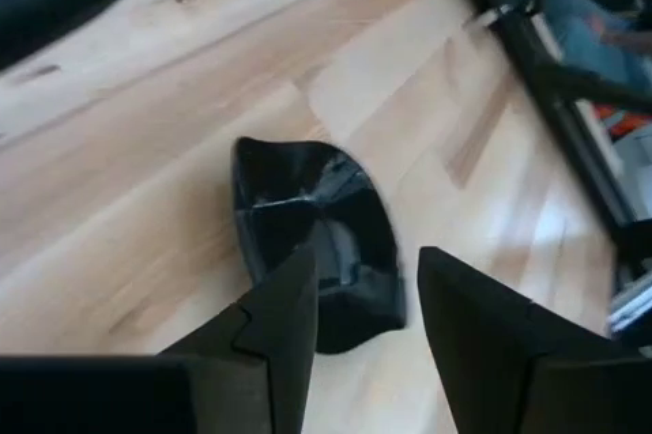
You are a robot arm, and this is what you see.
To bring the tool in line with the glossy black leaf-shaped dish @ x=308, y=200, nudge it left.
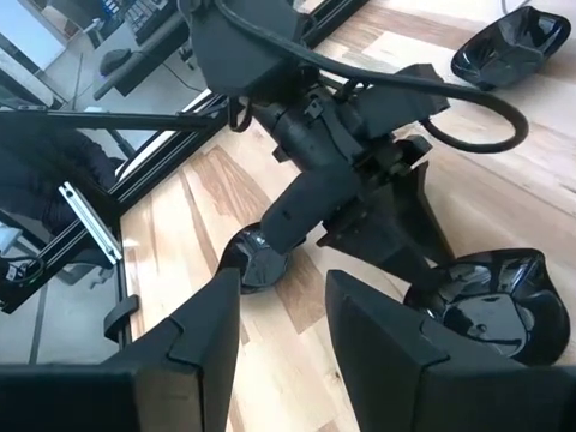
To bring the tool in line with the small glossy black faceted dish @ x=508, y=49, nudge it right.
